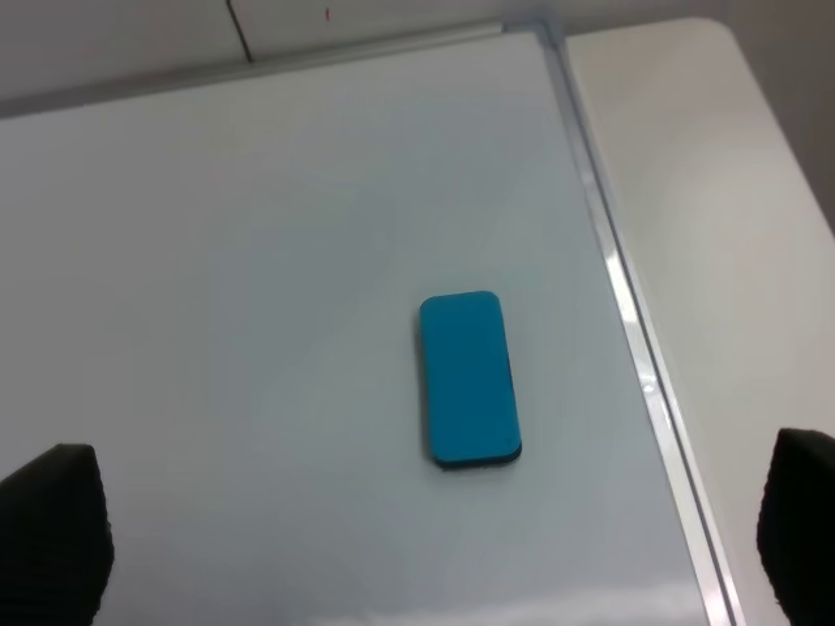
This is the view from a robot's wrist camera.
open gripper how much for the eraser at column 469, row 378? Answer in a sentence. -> From the image, the width of the eraser at column 469, row 378 is estimated at 5.2 centimeters.
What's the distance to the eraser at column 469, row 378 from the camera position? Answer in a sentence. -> Along the camera's viewing axis, the eraser at column 469, row 378 is 47.1 centimeters out.
